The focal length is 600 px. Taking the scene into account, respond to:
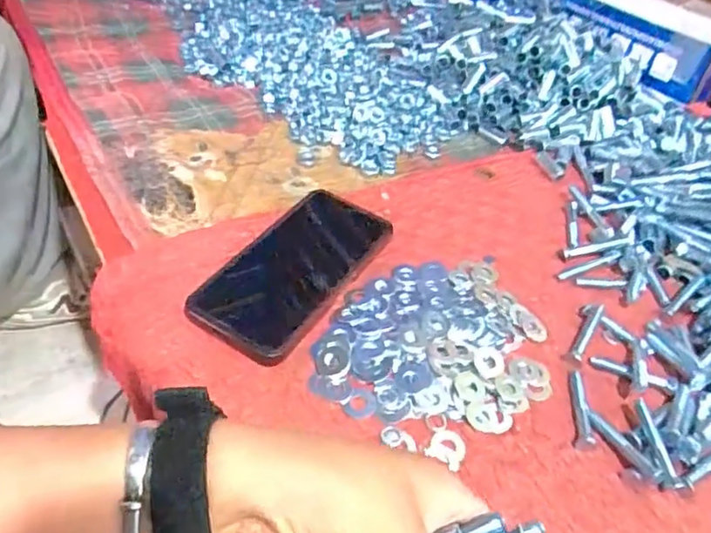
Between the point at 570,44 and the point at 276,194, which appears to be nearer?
the point at 276,194

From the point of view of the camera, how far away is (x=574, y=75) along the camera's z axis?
0.65m

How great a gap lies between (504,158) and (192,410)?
447 millimetres

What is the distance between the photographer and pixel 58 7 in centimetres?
73.7

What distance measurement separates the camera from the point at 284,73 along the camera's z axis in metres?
0.64

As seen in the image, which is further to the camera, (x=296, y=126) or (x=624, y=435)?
(x=296, y=126)

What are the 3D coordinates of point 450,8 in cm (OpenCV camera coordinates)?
(13.6, -36.9, 85.9)

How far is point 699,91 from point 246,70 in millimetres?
500

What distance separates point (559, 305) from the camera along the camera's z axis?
1.541 feet

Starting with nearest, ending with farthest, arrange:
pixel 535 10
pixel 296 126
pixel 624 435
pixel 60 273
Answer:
pixel 624 435 → pixel 296 126 → pixel 535 10 → pixel 60 273

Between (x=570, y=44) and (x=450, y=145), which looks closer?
(x=450, y=145)

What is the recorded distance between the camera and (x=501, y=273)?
48.2 cm

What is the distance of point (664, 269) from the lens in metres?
0.51

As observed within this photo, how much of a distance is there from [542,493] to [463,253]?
0.644 feet

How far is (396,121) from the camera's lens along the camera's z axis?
0.61 meters

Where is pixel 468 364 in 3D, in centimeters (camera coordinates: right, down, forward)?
(7.7, 6.7, 41.1)

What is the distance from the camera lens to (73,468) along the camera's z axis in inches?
9.02

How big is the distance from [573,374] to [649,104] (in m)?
0.38

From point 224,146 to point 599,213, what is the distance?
0.35 meters

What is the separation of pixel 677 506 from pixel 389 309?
21.7cm

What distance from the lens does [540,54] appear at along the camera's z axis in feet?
2.15

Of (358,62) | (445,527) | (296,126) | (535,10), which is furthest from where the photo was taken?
(535,10)

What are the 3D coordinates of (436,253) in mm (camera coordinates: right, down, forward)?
(65, -10, 481)
